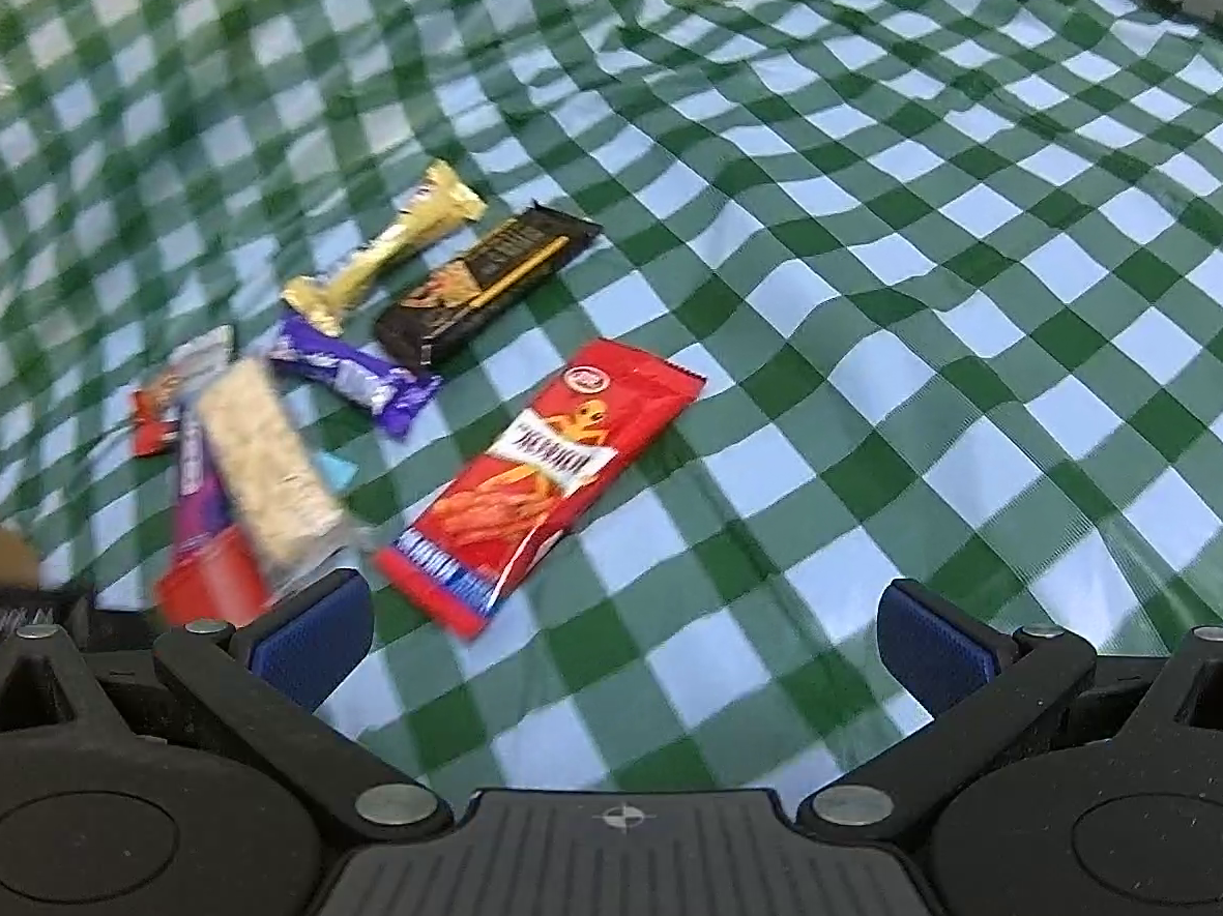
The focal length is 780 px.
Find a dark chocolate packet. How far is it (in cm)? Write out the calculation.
Location: (469, 291)
Edge pixels: (389, 354), (569, 215)
Size in the image = sqrt((569 - 389)^2 + (354 - 215)^2) = 227 px
Actual size: about 11.1 cm
Depth = focal length * actual size / size in the image = 780 * 11.1 / 227 = 38.1 cm
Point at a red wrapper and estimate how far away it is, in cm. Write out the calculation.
Location: (487, 529)
Edge pixels: (417, 604), (660, 359)
Size in the image = sqrt((660 - 417)^2 + (604 - 359)^2) = 345 px
Actual size: about 13.6 cm
Depth = focal length * actual size / size in the image = 780 * 13.6 / 345 = 30.7 cm
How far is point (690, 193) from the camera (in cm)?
38.2
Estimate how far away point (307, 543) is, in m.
0.284
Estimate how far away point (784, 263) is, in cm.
32.3
